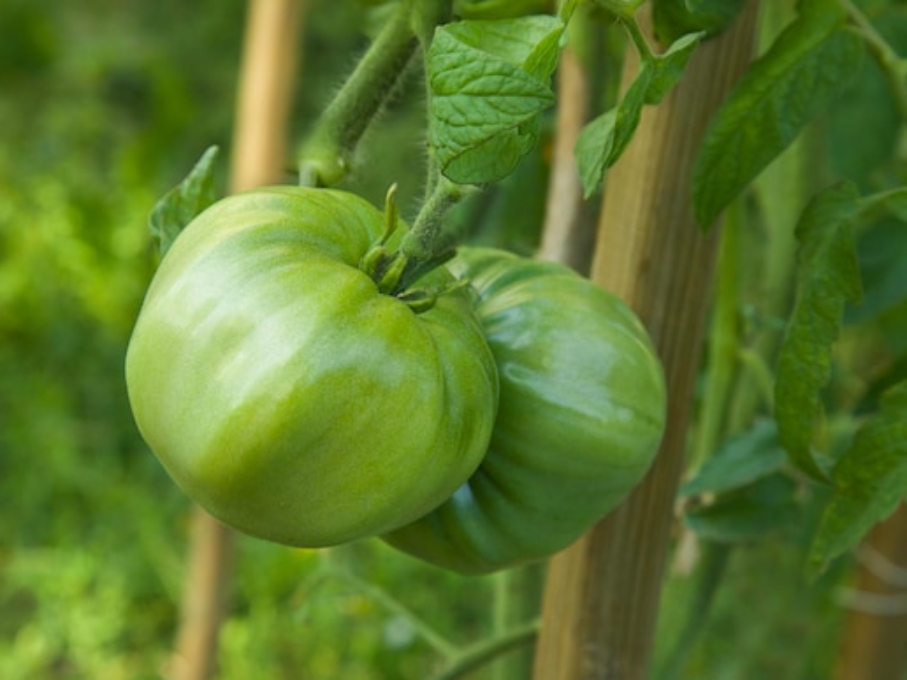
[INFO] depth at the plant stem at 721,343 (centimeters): 60.2
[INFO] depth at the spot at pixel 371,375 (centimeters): 41.1
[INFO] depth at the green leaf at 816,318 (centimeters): 46.2
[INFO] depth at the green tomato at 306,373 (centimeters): 40.7
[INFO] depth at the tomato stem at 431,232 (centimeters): 41.6
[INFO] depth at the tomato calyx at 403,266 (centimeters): 42.3
